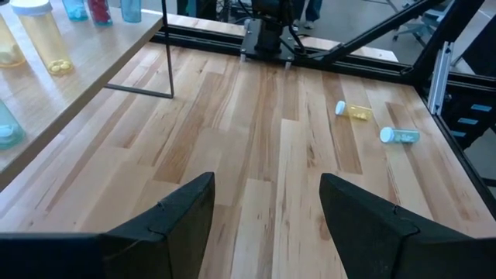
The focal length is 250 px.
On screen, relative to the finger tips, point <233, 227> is lower.
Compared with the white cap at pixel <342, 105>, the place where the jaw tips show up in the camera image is lower.
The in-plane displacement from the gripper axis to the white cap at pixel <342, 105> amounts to 16 centimeters right and 4 centimeters down.
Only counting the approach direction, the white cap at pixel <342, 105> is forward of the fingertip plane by 37 centimeters.
